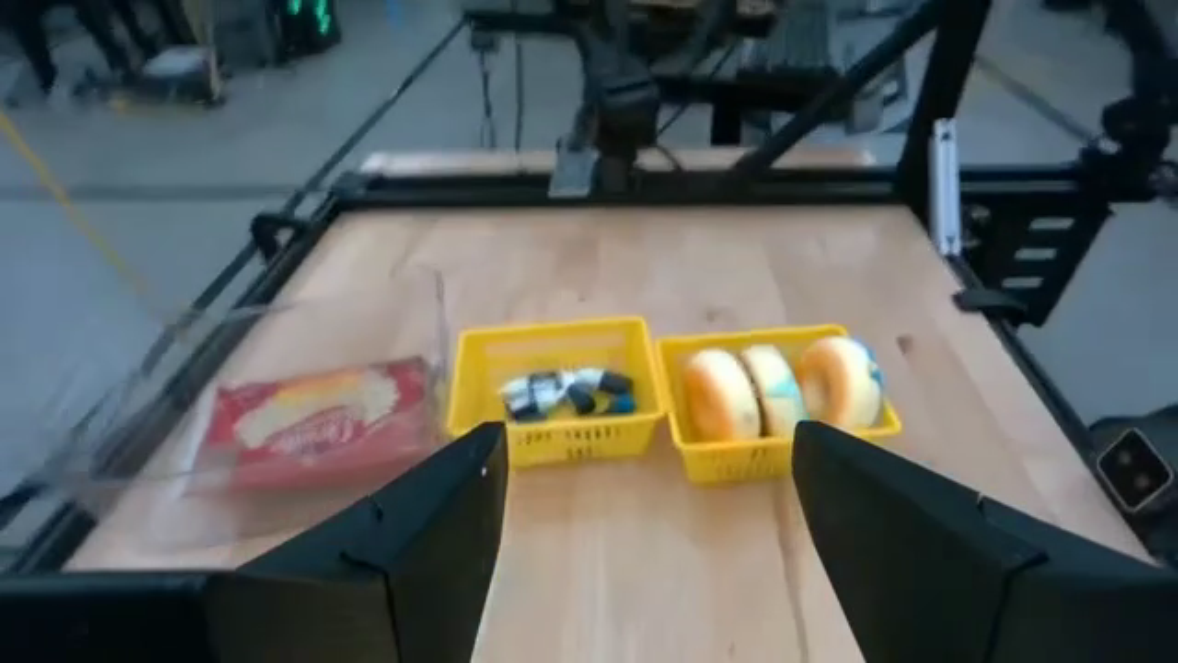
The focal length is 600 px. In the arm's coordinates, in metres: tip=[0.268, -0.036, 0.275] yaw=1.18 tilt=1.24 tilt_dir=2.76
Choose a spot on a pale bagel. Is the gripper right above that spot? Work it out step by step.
Pale bagel: pixel (779, 395)
Where the gripper would land: below the picture
Offset right in the picture ≈ 0.116 m
Offset up in the picture ≈ 0.228 m
Picture right, in the arm's axes = (cos(yaw), sin(yaw)) = (cos(1.18), sin(1.18)) = (0.381, 0.925)
Picture up, in the arm's axes = (-sin(yaw), cos(yaw)) = (-0.925, 0.381)
Move = offset right · picture right + offset up · picture up = 0.116 · (0.381, 0.925) + 0.228 · (-0.925, 0.381) = (-0.167, 0.194) m
Goal = tip + move = (0.268, -0.036) + (-0.167, 0.194) = (0.101, 0.158) m
Length of the move = √((-0.167)² + 0.194²) = 0.256 m
Lined up (within 0.02 m)? 0.256 ≥ 0.02, so no
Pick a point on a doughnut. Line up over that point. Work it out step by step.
Doughnut: pixel (718, 387)
Where the gripper would land: below the picture
Offset right in the picture ≈ 0.072 m
Offset up in the picture ≈ 0.229 m
Picture right, in the arm's axes = (cos(yaw), sin(yaw)) = (cos(1.18), sin(1.18)) = (0.381, 0.925)
Picture up, in the arm's axes = (-sin(yaw), cos(yaw)) = (-0.925, 0.381)
Move = offset right · picture right + offset up · picture up = 0.072 · (0.381, 0.925) + 0.229 · (-0.925, 0.381) = (-0.184, 0.154) m
Goal = tip + move = (0.268, -0.036) + (-0.184, 0.154) = (0.084, 0.118) m
Length of the move = √((-0.184)² + 0.154²) = 0.240 m
Already lined up (within 0.02 m)? 0.240 ≥ 0.02, so no
